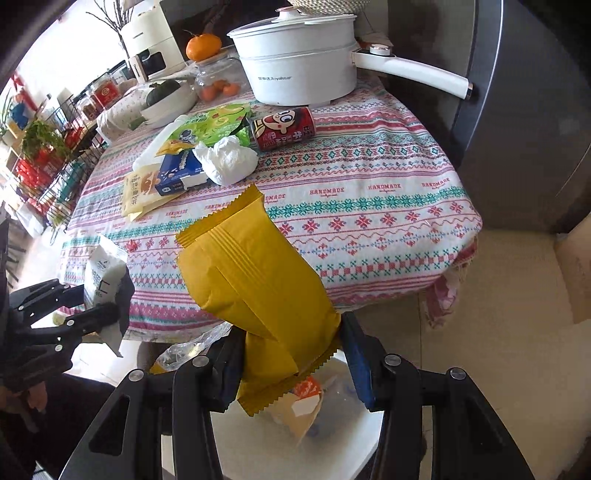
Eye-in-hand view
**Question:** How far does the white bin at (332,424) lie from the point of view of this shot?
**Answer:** That's 307 millimeters.

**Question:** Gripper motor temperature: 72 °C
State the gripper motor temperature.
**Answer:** 72 °C

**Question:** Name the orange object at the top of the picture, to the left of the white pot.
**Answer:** An orange fruit

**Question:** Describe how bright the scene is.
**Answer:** Well lit

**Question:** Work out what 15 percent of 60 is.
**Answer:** 15 percent of 60 is 9.

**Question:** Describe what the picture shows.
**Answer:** A black gripper holds a shiny yellow packet over a white bin, beside a table with a patterned cloth, a white pot, a can and assorted packaging.

